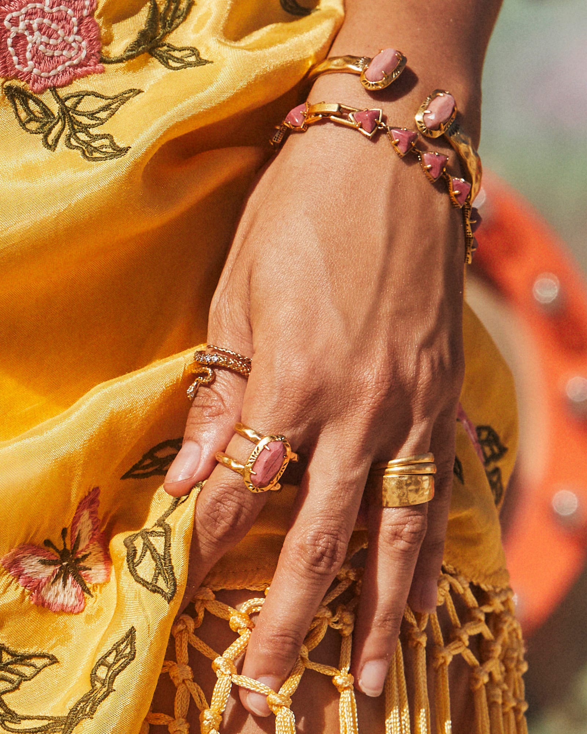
Check the length of the pink quartzite stone located at (268, 463).
0.6 inches
distance from camera to the pink quartzite stone located at (268, 463)?
11.9 inches
